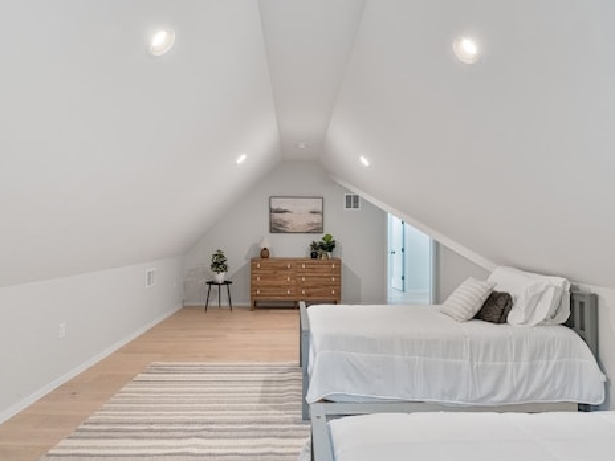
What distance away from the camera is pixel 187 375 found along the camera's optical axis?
3648 millimetres

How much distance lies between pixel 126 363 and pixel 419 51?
3522mm

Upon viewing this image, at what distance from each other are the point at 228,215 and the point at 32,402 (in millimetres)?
4478

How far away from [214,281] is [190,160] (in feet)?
11.4

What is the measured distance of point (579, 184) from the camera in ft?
6.51

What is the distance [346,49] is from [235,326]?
373 centimetres

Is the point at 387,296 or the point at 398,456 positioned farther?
the point at 387,296

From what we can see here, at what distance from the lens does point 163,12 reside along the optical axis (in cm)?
194

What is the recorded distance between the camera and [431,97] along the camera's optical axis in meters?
2.43

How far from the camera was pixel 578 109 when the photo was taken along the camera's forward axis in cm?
162

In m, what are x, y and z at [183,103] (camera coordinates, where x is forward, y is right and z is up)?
(2.78, -0.78, 0.80)

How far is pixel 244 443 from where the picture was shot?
8.16ft

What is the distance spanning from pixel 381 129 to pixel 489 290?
1467 mm

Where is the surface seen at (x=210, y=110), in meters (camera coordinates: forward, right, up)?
(3.21, -0.71, 0.87)

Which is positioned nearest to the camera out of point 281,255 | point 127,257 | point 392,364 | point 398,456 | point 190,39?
point 398,456

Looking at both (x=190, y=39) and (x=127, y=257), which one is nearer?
(x=190, y=39)

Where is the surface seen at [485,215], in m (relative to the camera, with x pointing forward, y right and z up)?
(3.15, 1.26, 0.11)

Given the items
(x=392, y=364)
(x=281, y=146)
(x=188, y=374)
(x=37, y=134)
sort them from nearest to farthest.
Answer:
1. (x=37, y=134)
2. (x=392, y=364)
3. (x=188, y=374)
4. (x=281, y=146)

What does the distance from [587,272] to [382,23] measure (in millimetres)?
1935

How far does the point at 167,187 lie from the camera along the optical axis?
12.4 feet

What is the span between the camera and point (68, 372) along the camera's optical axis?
353 centimetres

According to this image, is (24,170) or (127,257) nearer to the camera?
(24,170)

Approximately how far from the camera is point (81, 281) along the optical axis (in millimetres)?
3762
